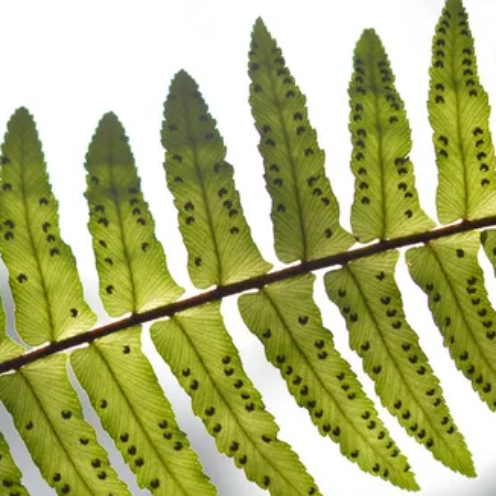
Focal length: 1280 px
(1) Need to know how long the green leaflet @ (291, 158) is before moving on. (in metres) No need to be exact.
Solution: Measured along its longest side, the green leaflet @ (291, 158) is about 0.04 m.
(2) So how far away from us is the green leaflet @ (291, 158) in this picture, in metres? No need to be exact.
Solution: Seen from the camera, the green leaflet @ (291, 158) lies at a depth of 0.22 m.
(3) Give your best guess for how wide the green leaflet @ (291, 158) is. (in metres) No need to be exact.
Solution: The green leaflet @ (291, 158) is roughly 0.01 m across.
